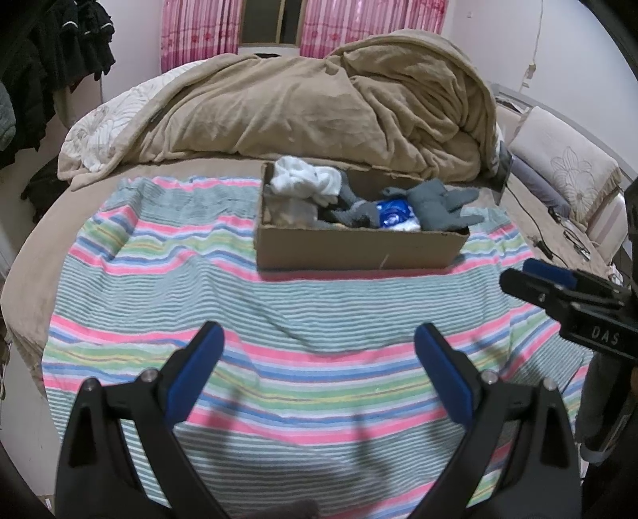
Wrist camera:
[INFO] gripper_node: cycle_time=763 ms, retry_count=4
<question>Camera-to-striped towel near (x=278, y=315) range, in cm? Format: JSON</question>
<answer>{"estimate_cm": 22.4}</answer>
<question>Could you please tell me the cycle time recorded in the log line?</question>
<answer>763 ms</answer>
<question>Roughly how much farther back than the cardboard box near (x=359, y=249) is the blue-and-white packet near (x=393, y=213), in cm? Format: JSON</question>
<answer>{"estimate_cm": 4.2}</answer>
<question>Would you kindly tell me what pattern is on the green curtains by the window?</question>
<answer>The curtains are pink, with a patterned print.</answer>
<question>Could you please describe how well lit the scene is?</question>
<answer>The scene is fairly brightly and evenly lit, with soft shadows on the striped cloth.</answer>
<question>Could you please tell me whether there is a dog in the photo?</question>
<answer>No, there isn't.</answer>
